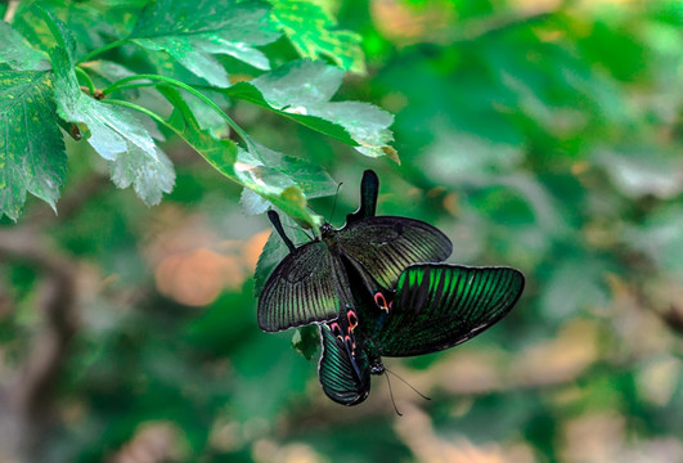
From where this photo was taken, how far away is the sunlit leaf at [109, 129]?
About 42.9 centimeters.
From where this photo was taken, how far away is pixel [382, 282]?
About 44.9 centimeters.
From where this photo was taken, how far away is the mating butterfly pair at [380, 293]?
About 43.7 centimeters.
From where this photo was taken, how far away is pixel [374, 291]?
About 44.1 centimeters.
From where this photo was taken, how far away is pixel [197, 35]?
About 49.6 centimeters.
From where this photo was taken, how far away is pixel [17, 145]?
About 44.0 centimeters.
